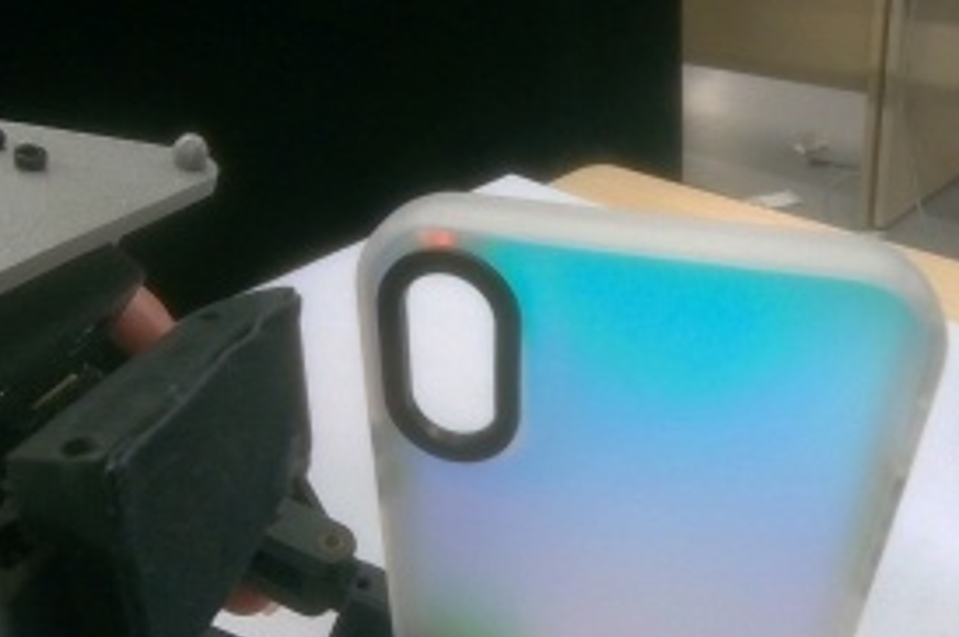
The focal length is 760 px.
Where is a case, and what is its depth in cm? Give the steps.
Position in the image: (649, 463)
Edges: (372, 441), (918, 441)
Apparent size = 918 - 372 = 546 px
Physical size ≈ 5.9 cm
Depth = focal length × physical size / apparent size = 760 × 5.9 / 546 = 8.2 cm
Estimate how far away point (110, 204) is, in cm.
9.6
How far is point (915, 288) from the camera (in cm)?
7.0
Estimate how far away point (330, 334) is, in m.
0.453
